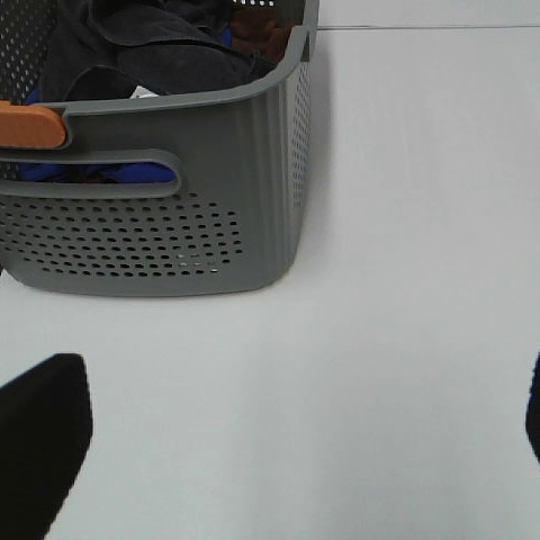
In the frame, is the grey basket at column 234, row 180 to the right or to the left of the towel at column 144, row 45? -> right
Tell me if the grey basket at column 234, row 180 is up or down from the towel at column 144, row 45 in this photo. -> down
If the gripper were moved 500 mm forward, would its fingertips pass beyond the grey basket at column 234, row 180? Write 1 for yes and 0 for no. -> 1
Is the towel at column 144, row 45 closer to the camera than the grey basket at column 234, row 180? Answer closer if so, farther if not. -> farther
